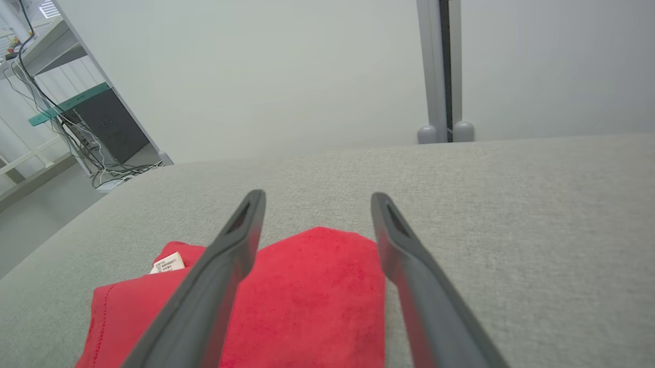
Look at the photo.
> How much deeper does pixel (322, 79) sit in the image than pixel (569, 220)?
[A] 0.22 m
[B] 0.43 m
[B] 0.43 m
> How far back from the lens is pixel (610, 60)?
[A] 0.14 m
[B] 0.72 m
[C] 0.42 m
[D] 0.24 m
[C] 0.42 m
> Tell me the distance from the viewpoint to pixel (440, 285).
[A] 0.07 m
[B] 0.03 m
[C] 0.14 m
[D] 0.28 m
[A] 0.07 m
